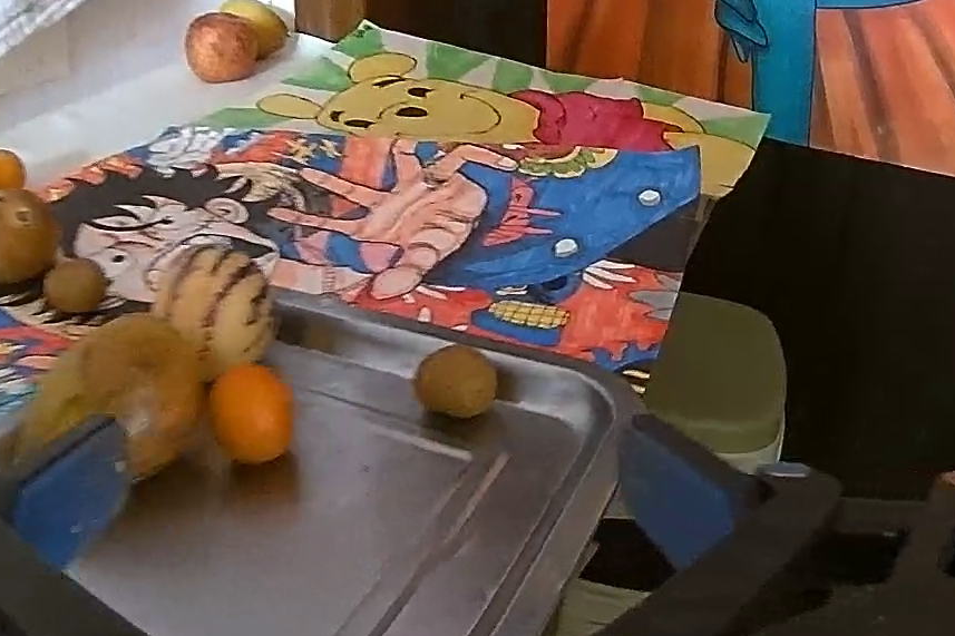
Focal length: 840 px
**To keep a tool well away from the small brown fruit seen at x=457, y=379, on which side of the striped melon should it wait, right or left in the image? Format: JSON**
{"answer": "left"}

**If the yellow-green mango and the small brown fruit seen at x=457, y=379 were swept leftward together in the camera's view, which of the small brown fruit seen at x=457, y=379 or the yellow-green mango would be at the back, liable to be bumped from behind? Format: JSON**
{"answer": "the small brown fruit"}

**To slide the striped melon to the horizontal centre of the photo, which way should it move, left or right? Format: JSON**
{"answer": "right"}

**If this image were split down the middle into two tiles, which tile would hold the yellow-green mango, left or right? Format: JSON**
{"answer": "left"}

